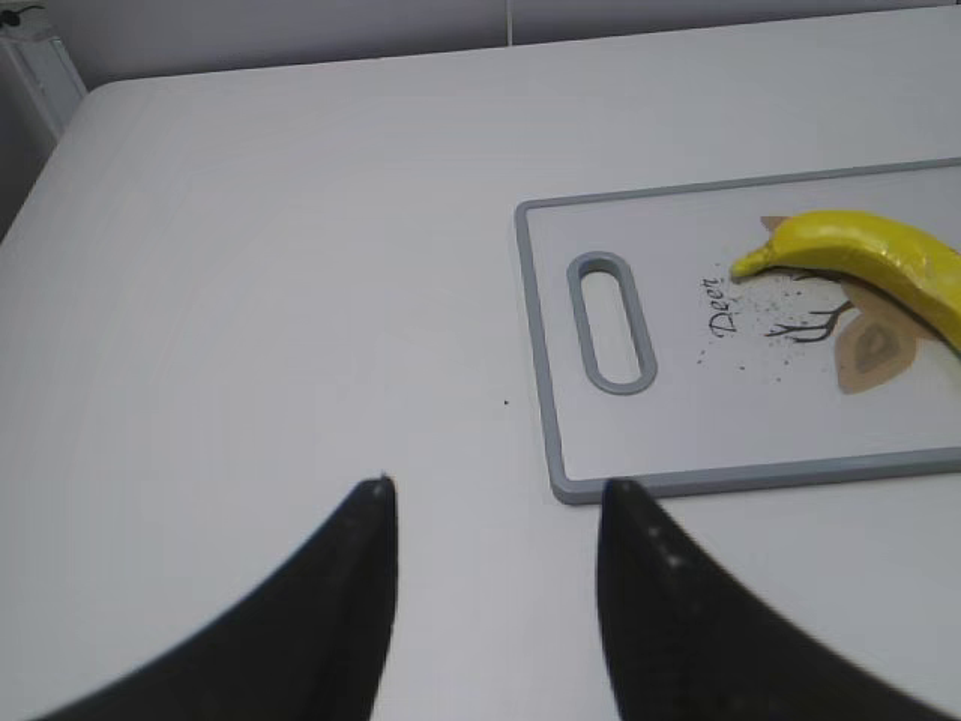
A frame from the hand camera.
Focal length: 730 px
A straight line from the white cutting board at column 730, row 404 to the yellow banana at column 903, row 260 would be 13.0cm long.
